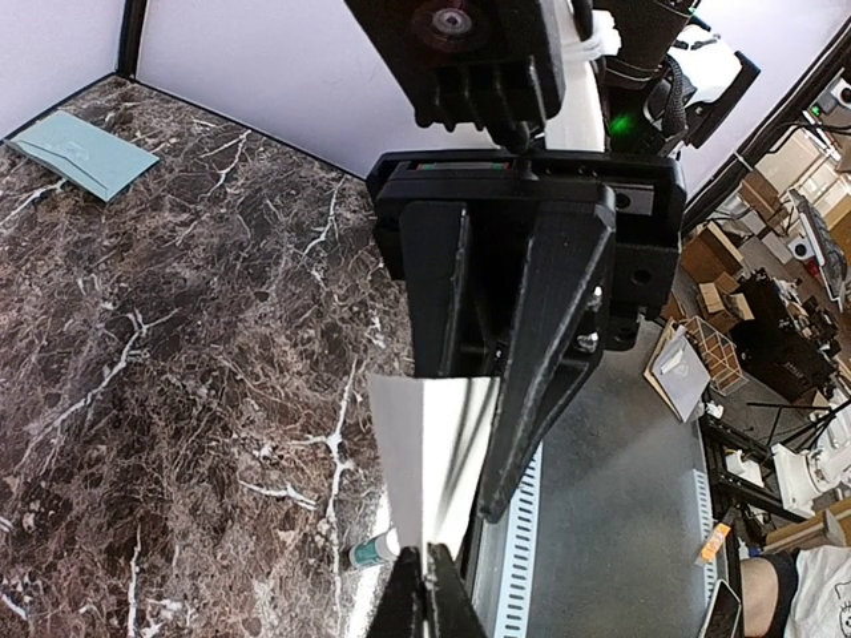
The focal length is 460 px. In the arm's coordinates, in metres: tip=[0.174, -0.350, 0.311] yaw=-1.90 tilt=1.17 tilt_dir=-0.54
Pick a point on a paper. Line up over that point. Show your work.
Paper: at (430, 422)
Going straight down, the gripper lands at: (260, 610)
Offset right in the image ≈ -0.009 m, ignoring height (the point only appears right of the landing spot because of the viewpoint)
Offset up in the image ≈ 0.024 m
Image right, in the arm's axes = (cos(yaw), sin(yaw)) = (cos(-1.90), sin(-1.90)) = (-0.323, -0.946)
Image up, in the arm's axes = (-sin(yaw), cos(yaw)) = (0.946, -0.323)
Move = offset right · image right + offset up · image up = -0.009 · (-0.323, -0.946) + 0.024 · (0.946, -0.323) = (0.026, 0.001) m
Goal = tip + move = (0.174, -0.350) + (0.026, 0.001) = (0.200, -0.349) m
Length of the move = √(0.026² + 0.001²) = 0.026 m
Lined up already (within 0.02 m)? 0.026 ≥ 0.02, so no
